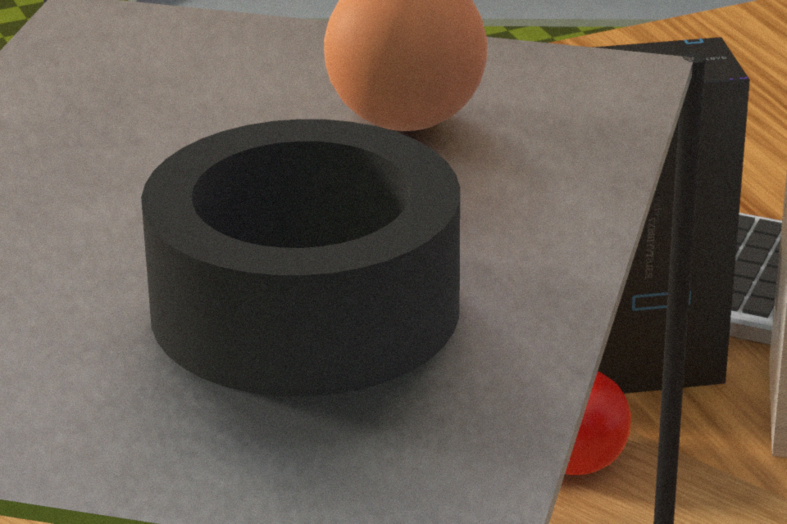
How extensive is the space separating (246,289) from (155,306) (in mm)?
53

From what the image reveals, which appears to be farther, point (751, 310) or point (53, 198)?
point (751, 310)

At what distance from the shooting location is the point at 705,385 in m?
1.312

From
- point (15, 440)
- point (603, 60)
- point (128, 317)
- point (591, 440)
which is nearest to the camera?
point (15, 440)

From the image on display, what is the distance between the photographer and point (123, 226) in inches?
33.49

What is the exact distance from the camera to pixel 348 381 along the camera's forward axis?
0.751 m

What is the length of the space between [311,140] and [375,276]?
9.0 centimetres

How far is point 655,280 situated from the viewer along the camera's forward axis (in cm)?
126.8

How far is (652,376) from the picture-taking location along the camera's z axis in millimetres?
1302

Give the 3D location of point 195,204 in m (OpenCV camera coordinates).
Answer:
(-0.070, -0.020, 0.783)

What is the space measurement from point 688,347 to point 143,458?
2.058 feet

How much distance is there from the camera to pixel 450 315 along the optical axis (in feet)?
2.548

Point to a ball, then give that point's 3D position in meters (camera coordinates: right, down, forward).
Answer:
(406,59), at (0.005, -0.080, 0.873)

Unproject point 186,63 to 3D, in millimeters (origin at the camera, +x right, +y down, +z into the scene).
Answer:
(-90, -87, 972)

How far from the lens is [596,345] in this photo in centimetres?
77.6

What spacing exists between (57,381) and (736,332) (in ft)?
2.213

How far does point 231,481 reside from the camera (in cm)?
71.1
